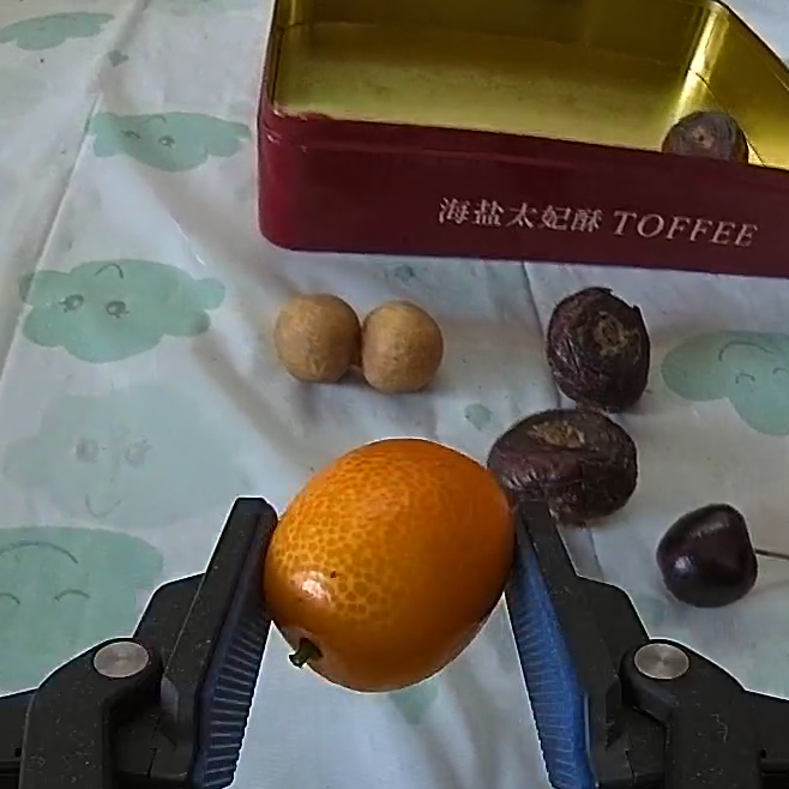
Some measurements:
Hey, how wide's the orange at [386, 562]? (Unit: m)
about 0.03 m

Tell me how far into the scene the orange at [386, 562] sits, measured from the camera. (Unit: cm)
about 10 cm

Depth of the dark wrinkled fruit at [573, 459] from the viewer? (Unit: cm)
about 17 cm

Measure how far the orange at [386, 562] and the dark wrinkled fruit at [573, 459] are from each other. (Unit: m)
about 0.09 m

